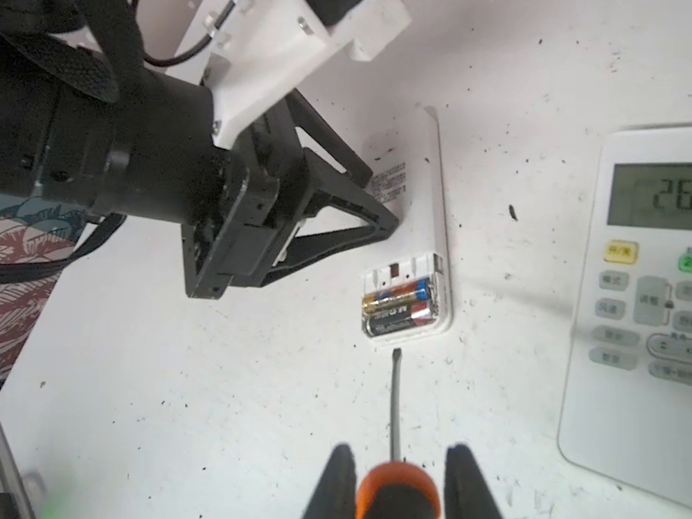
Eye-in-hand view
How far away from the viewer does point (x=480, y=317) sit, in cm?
Close to 22.8 cm.
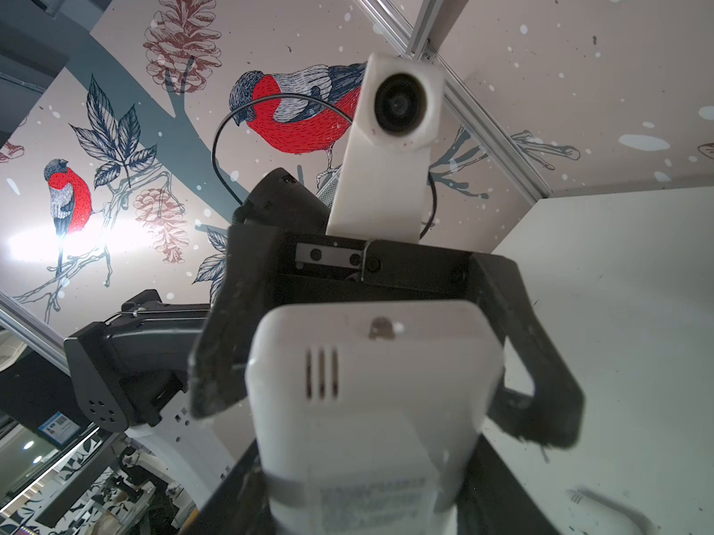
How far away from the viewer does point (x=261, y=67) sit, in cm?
Close to 66.7 cm.
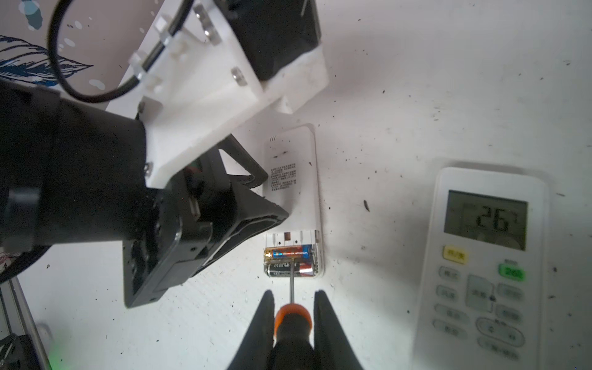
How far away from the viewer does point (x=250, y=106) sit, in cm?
Close to 8.3 cm.
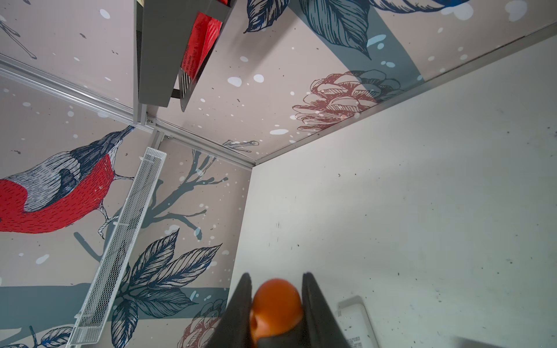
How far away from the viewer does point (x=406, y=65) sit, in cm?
Close to 34.4 cm.
